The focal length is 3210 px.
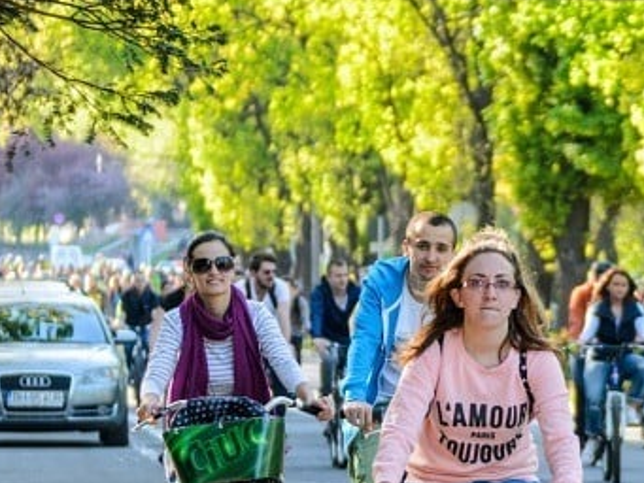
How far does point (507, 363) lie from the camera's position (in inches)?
370

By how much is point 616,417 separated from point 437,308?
17.9m

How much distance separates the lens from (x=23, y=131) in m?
15.6

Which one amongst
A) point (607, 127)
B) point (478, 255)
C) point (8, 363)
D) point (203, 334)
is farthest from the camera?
point (607, 127)

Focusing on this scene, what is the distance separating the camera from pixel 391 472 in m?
9.10

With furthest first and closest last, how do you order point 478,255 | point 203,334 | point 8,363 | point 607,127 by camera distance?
point 607,127 → point 8,363 → point 203,334 → point 478,255

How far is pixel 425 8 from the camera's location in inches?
2302

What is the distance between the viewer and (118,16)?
12.7m

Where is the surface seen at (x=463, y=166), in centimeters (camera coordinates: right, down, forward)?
(285, -151, 6482)

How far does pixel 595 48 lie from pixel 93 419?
1847 centimetres

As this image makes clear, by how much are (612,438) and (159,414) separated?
612 inches

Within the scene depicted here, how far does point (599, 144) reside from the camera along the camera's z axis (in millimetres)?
56297

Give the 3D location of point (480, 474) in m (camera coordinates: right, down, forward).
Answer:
(0.46, 0.68, 9.34)

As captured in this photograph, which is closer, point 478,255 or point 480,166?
point 478,255

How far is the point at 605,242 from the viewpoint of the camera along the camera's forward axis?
7211 cm

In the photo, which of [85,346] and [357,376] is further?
[85,346]

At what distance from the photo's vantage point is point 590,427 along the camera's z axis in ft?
94.2

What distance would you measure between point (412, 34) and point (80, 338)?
27.0 m

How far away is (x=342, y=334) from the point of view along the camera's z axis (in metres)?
29.4

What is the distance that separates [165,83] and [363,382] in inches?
77.6

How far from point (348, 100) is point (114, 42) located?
51811 mm

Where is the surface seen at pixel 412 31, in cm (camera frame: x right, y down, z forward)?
(168, -390, 5976)

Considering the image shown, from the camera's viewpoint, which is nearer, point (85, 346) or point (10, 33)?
point (10, 33)
